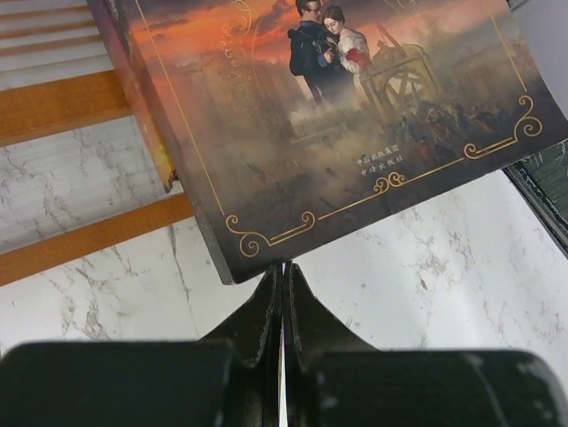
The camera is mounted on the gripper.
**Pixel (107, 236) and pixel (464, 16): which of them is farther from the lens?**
pixel (107, 236)

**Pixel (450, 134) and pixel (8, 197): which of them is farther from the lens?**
pixel (8, 197)

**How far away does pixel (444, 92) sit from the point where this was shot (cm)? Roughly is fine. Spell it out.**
sixteen centimetres

